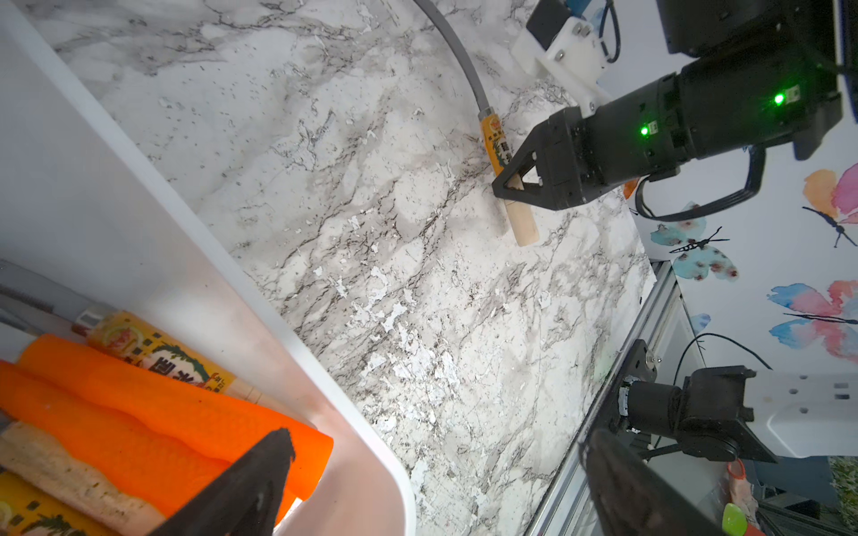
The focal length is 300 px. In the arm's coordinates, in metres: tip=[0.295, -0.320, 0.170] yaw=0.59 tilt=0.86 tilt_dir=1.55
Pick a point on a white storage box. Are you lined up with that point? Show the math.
White storage box: pixel (96, 224)
Going straight down, the gripper lands at: (348, 399)
Error right in the picture ~ -0.126 m
Error up in the picture ~ 0.090 m
Picture right, in the arm's axes = (cos(yaw), sin(yaw)) = (cos(0.59), sin(0.59)) = (0.831, 0.556)
Picture up, in the arm's axes = (-sin(yaw), cos(yaw)) = (-0.556, 0.831)
Move = error right * picture right + error up * picture up = -0.126 * (0.831, 0.556) + 0.090 * (-0.556, 0.831) = (-0.155, 0.005) m
New position = tip + move = (0.295, -0.320) + (-0.155, 0.005) = (0.140, -0.315) m
Distance to move = sqrt((-0.155)**2 + 0.005**2) = 0.155 m
Lined up (within 0.02 m)? 0.155 >= 0.02, so no
